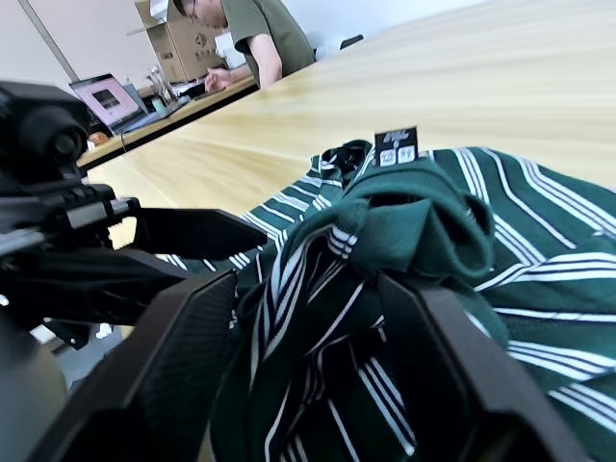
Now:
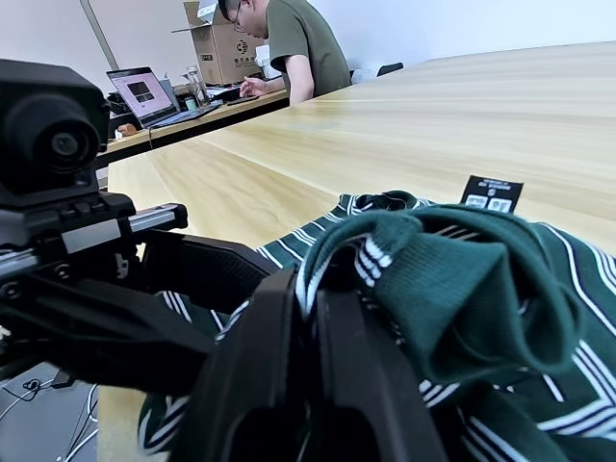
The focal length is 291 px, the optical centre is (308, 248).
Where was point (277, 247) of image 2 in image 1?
[261, 211]
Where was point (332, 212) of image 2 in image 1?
[307, 174]
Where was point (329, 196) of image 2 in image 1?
[304, 163]
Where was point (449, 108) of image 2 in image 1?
[406, 69]
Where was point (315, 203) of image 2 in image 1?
[291, 171]
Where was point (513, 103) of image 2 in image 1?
[464, 56]
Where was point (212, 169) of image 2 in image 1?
[190, 160]
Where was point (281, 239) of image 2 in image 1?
[264, 203]
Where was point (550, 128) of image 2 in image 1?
[495, 72]
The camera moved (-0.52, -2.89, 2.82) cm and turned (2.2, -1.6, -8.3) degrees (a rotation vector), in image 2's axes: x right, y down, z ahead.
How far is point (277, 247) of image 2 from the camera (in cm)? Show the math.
In image 1: (261, 211)
Lens distortion: small
Without the rotation = (261, 211) rotated by (-2.2, 1.6, 8.3) degrees = (274, 217)
Disparity in y = 217 - 247 = -30 px
Pixels from centre = 217 - 248 = -31 px
Depth = (focal length * move down - pixels from centre * move ahead) / disparity = (291 * (-2.89) - (-31) * 2.82) / (-30) = (-840.99 - (-87.42)) / (-30) = -753.57 / (-30) = 25.1 cm
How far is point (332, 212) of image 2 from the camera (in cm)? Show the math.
In image 1: (307, 174)
Lens distortion: small
Without the rotation = (307, 174) rotated by (-2.2, 1.6, 8.3) degrees = (325, 187)
Disparity in y = 187 - 212 = -25 px
Pixels from centre = 187 - 248 = -61 px
Depth = (focal length * move down - pixels from centre * move ahead) / disparity = (291 * (-2.89) - (-61) * 2.82) / (-25) = (-840.99 - (-172.02)) / (-25) = -668.97 / (-25) = 26.8 cm
